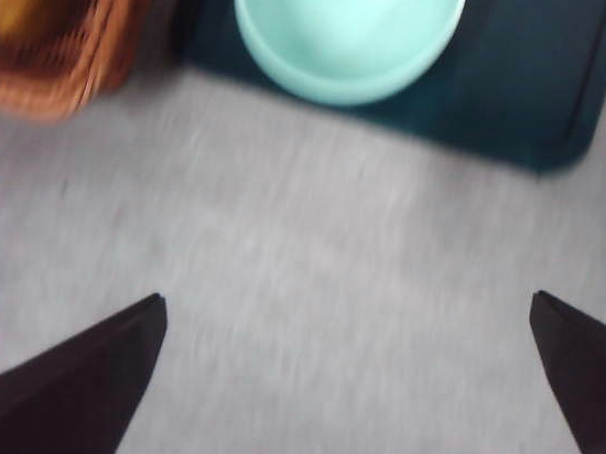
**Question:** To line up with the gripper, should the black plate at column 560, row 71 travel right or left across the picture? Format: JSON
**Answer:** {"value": "left"}

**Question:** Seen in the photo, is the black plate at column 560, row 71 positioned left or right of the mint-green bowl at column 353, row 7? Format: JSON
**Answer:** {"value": "right"}

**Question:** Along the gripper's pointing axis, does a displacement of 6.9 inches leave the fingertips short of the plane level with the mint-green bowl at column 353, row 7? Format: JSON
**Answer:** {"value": true}

